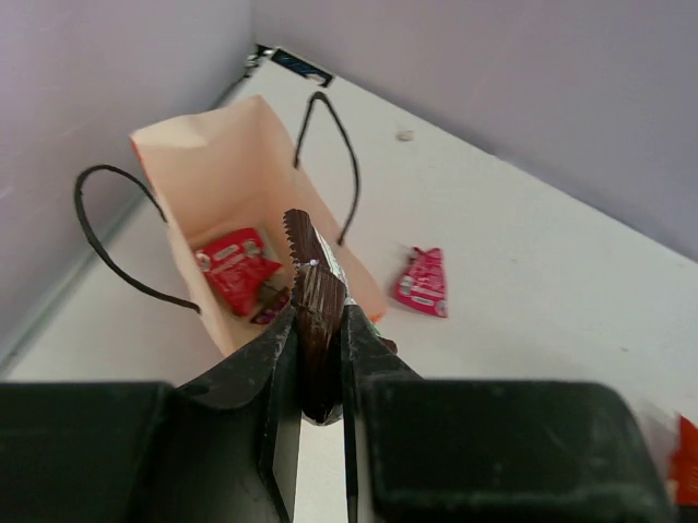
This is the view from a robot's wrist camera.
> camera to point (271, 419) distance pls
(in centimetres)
7.2 centimetres
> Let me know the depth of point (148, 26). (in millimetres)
483 millimetres
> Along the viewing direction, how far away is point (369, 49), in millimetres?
670 millimetres
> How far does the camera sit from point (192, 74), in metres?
0.620 metres
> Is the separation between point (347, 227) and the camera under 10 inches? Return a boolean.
false
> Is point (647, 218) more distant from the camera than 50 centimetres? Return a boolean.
true
